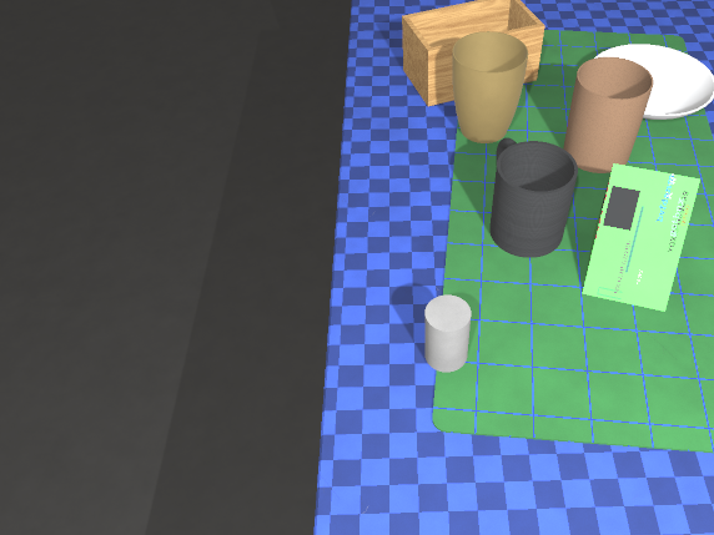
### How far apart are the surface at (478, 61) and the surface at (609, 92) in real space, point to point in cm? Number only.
14.3

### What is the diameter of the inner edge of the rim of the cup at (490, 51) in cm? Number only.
7.4

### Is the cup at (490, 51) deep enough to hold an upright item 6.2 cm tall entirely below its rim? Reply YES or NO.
YES.

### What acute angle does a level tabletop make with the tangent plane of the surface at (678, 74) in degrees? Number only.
34

